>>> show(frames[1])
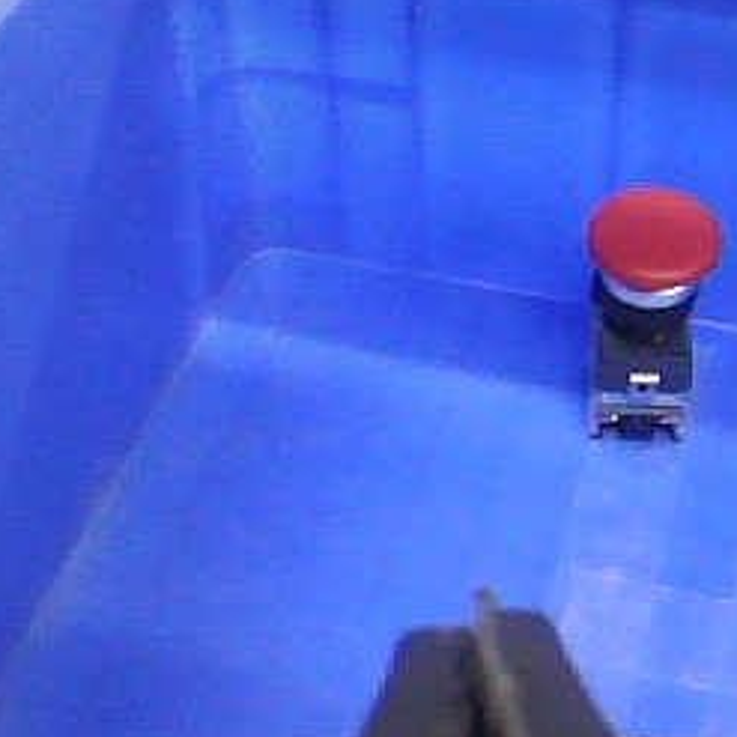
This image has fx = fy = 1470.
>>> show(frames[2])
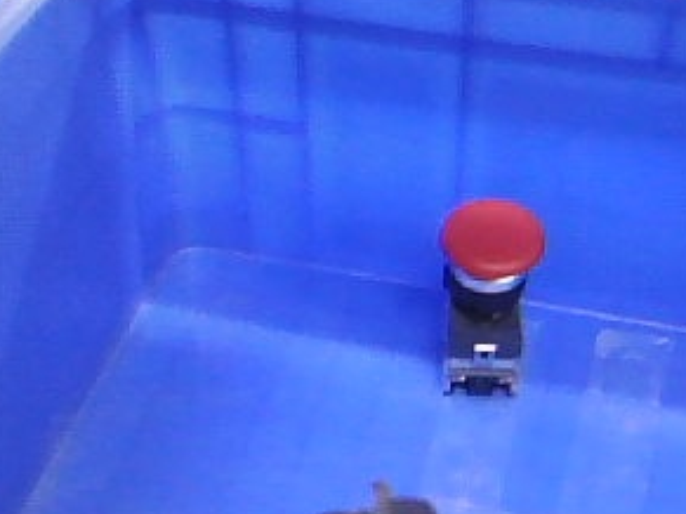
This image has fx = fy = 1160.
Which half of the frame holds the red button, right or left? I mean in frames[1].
Right.
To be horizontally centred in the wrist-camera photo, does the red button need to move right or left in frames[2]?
Left.
